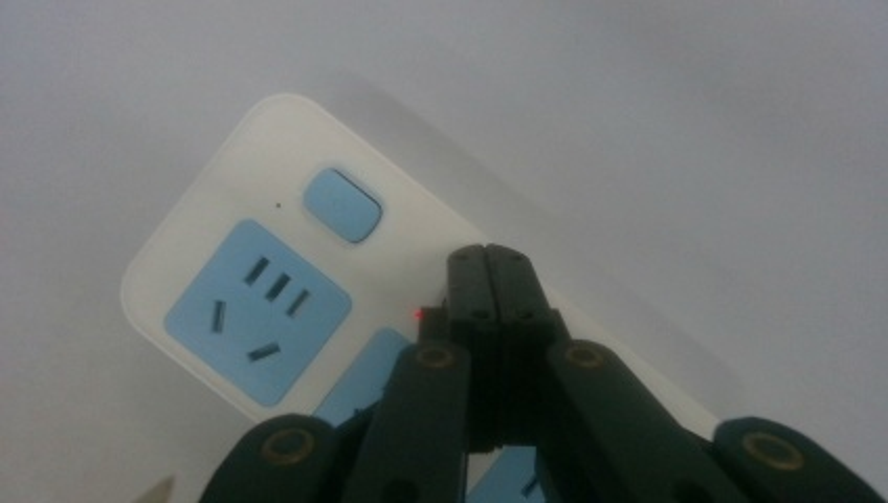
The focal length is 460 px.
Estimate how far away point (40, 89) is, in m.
0.135
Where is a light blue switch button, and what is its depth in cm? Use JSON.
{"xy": [338, 202], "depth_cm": 10.4}
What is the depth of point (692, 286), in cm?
14.1
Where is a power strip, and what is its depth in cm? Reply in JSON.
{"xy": [285, 271], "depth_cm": 10.6}
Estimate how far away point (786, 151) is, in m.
0.141
